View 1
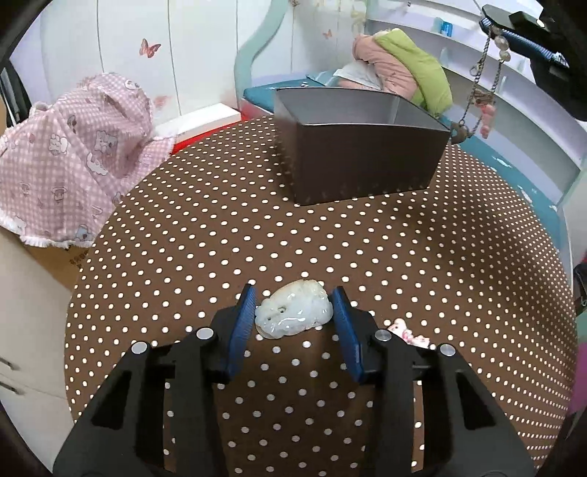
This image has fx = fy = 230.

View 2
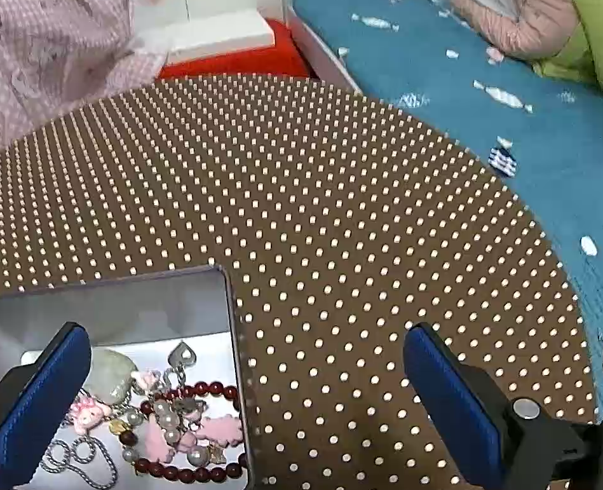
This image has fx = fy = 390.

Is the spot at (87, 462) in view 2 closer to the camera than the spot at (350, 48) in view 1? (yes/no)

yes

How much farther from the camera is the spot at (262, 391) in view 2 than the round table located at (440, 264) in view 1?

0.050 m

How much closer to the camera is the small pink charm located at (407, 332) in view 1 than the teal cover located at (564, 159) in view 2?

0.618 m

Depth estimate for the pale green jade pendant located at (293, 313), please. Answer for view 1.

~0.111 m

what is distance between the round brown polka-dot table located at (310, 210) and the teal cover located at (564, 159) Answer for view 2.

~0.769 m

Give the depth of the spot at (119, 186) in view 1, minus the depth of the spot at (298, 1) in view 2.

-0.726 m

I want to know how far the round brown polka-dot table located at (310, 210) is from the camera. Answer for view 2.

~0.269 m

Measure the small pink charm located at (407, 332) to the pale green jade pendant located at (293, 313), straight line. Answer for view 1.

~0.068 m

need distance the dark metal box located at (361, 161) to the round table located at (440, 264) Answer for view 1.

~0.098 m

